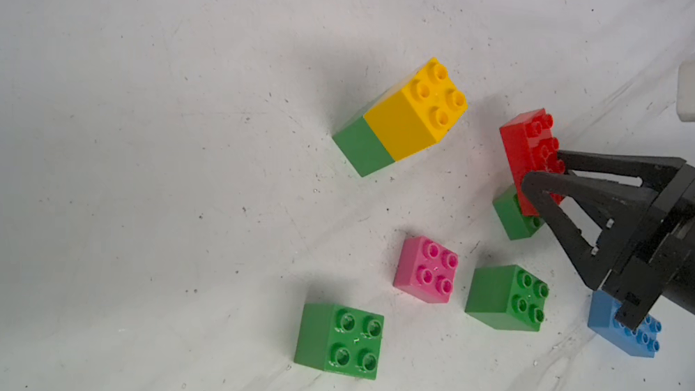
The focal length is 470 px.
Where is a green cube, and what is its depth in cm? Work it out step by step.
Location: (516, 216)
Endpoints: (498, 196), (530, 236)
Span in the image = √((530 − 498)² + (236 − 196)²) = 51 px
Physical span ≈ 3.7 cm
Distance = focal length × physical span / span in the image = 470 × 3.7 / 51 = 34.1 cm
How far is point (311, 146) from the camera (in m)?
0.29
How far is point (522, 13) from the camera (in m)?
0.41
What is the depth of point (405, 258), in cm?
30.1
